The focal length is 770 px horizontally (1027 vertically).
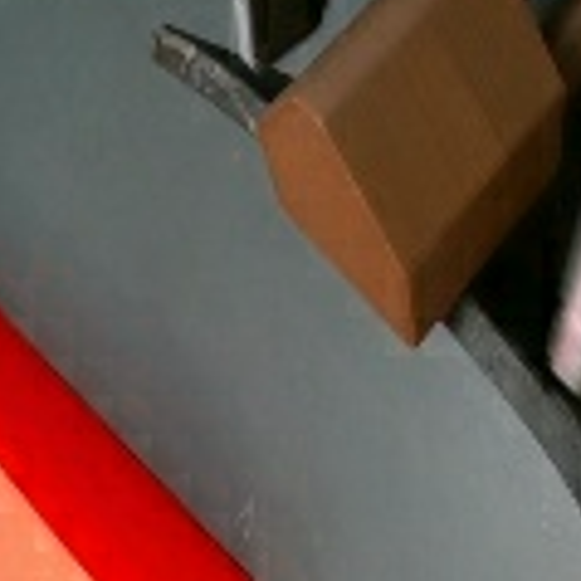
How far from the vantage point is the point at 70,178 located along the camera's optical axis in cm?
31.4

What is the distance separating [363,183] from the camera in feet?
0.40

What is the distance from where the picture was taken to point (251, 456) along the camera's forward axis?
0.25 metres

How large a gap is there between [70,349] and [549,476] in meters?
0.20

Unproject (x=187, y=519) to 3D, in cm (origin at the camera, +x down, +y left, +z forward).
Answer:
(5.9, 3.5, 26.6)

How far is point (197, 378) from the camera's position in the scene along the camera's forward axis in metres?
0.27

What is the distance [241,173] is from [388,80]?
0.457 ft

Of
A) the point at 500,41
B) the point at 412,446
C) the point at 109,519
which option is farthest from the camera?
the point at 109,519

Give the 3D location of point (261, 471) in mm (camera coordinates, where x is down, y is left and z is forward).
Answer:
(44, 9, 250)

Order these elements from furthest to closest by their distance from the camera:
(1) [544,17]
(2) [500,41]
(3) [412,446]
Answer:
(3) [412,446] > (1) [544,17] > (2) [500,41]

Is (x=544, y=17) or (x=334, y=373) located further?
(x=334, y=373)

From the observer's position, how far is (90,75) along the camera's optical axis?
0.31 m

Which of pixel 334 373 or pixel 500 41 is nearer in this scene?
pixel 500 41

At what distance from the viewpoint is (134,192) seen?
29.1cm

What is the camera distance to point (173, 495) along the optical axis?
0.903 ft

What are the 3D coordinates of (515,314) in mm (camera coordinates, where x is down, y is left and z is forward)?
(4, -45, 150)

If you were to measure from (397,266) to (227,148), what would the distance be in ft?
0.48

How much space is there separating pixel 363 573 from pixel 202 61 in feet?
0.40

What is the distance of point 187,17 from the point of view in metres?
0.27

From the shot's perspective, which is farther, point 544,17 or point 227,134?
point 227,134

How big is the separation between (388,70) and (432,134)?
1.1 centimetres

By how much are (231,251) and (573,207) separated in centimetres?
11.9

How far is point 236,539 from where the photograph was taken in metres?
0.26
